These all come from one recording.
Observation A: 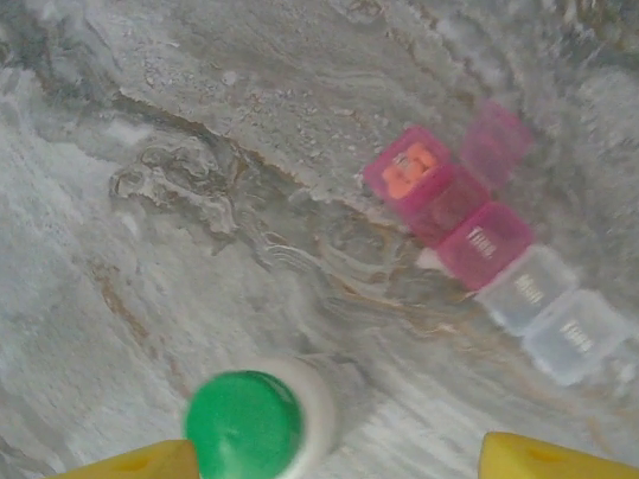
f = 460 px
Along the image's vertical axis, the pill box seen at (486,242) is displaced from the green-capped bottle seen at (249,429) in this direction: up.
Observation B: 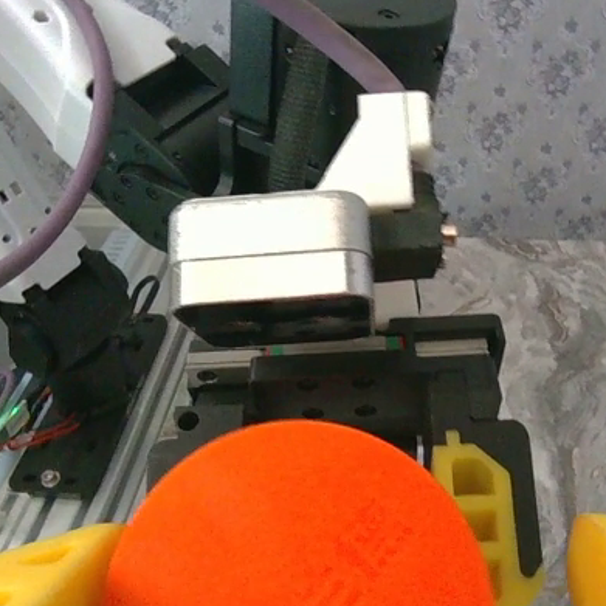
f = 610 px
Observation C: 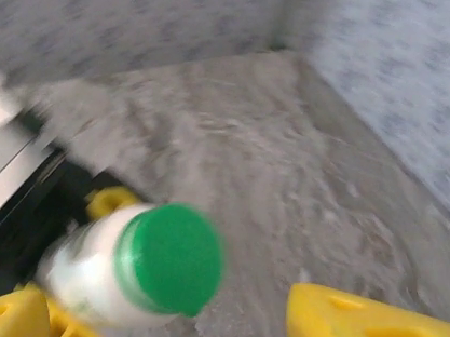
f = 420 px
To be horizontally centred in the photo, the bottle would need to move right.
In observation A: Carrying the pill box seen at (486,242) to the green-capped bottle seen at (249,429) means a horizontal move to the left in the frame.
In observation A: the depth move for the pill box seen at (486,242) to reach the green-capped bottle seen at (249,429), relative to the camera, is closer
